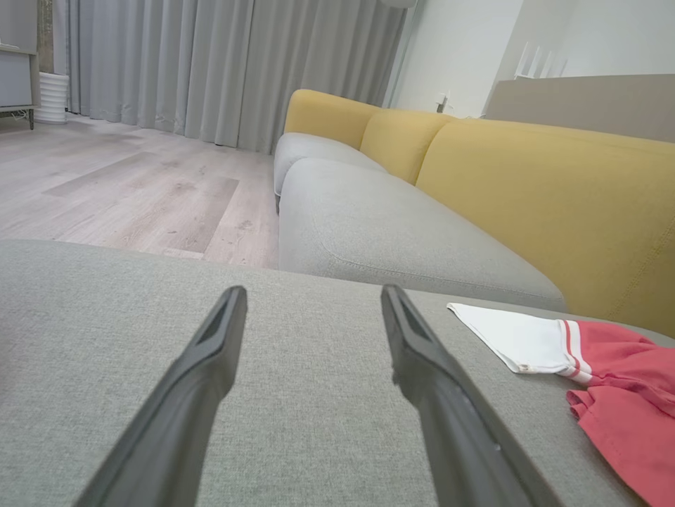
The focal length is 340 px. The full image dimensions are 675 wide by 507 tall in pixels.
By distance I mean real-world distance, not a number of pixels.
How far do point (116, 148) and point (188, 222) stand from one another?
4.500 ft

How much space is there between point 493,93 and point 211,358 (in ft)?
6.79

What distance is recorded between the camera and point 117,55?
299.0 centimetres

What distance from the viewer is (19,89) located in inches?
78.21

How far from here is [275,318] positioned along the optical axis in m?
0.30

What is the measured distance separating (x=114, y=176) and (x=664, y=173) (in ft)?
6.85

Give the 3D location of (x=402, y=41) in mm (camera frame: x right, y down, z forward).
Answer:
(603, -1976, 3321)

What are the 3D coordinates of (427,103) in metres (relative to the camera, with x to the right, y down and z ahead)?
(0.634, -1.065, 2.545)

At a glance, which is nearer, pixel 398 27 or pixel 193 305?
pixel 193 305

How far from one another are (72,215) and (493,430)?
1.53 meters

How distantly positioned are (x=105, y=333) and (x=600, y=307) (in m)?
0.87

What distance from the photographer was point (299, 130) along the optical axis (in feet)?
8.99

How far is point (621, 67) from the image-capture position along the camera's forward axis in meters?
1.45

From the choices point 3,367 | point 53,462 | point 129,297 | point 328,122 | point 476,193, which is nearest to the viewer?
point 53,462

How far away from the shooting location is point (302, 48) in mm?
3286

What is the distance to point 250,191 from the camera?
2.11 meters

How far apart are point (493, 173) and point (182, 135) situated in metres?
3.14

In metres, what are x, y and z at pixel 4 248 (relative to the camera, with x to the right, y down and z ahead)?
(-0.336, -0.006, 0.314)

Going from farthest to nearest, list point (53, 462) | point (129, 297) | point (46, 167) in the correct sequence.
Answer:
1. point (46, 167)
2. point (129, 297)
3. point (53, 462)

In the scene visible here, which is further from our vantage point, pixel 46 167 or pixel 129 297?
pixel 46 167

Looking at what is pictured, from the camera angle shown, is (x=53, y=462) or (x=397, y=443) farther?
(x=397, y=443)

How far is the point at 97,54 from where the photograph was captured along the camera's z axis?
115.85 inches

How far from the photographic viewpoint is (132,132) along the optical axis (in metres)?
2.91
